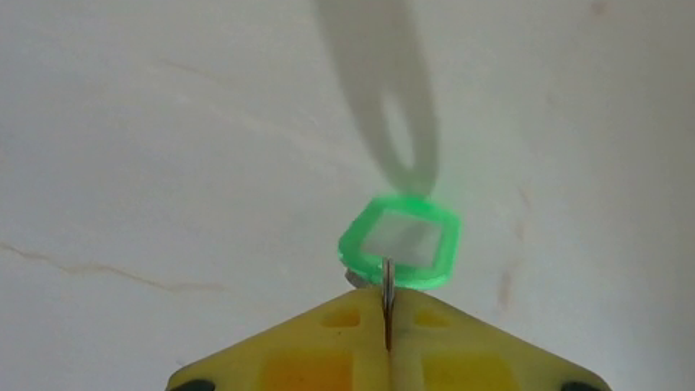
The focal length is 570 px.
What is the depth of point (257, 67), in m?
0.14
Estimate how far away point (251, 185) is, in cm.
14.8
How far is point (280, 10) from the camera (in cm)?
13.2
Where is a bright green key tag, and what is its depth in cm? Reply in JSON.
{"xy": [410, 231], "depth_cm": 12.9}
